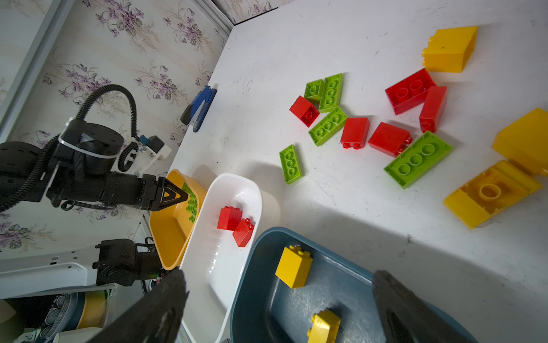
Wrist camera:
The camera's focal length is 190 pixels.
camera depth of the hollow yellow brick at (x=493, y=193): 177 millimetres.
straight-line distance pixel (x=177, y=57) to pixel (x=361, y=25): 653 millimetres.
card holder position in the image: Not found.
